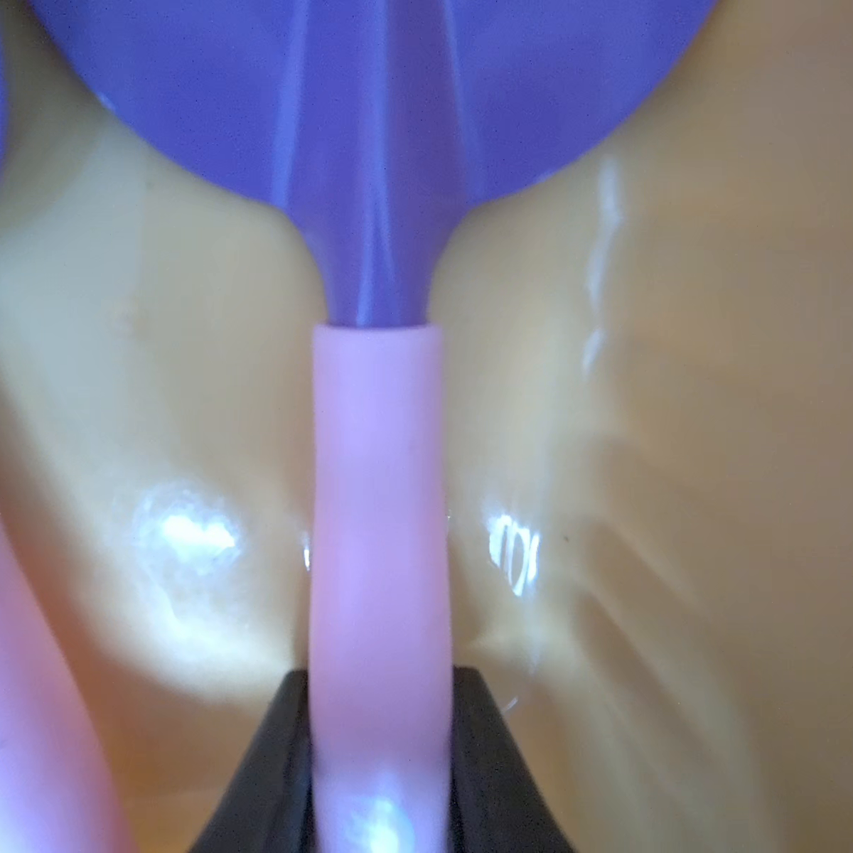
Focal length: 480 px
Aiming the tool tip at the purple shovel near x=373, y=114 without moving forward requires 0cm left and 9cm up.
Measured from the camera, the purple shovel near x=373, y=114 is 5cm away.
